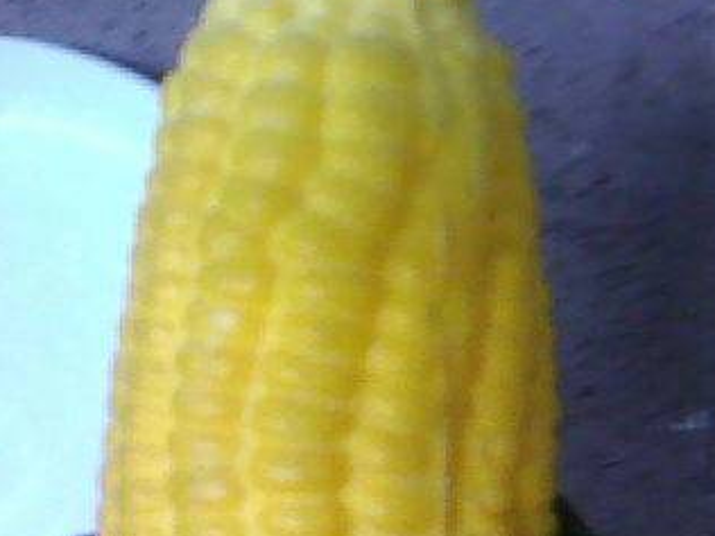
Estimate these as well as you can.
How far back from the lens is the surface at (96, 306), in mm? Roughly is fine. Digits only.

239

The surface at (616, 168) is less than 340mm from camera, true?

yes

Out of the surface at (283, 100) and the surface at (664, 154), which is closer in?

surface at (283, 100)

Hey, which is nearer the camera, the surface at (698, 439) or the surface at (220, 26)?

surface at (220, 26)

